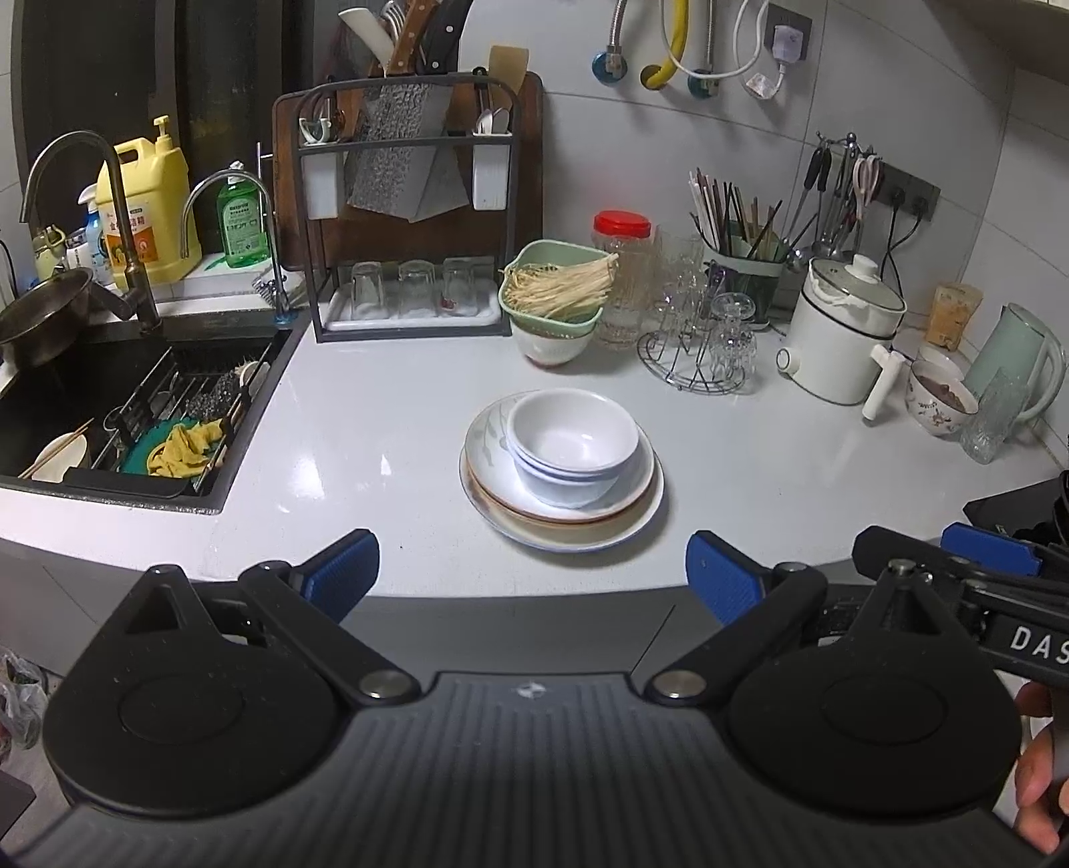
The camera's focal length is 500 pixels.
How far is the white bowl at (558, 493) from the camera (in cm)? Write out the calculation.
Real span ≈ 7.6 cm
Opposite edges: (519, 476), (603, 495)
Span in the image = sqrt((603 - 519)^2 + (495 - 476)^2) = 86 px
Distance = focal length * real span / span in the image = 500 * 7.6 / 86 = 44.2 cm
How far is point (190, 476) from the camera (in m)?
0.553
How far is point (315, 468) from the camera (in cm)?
49.5
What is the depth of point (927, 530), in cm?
48.0
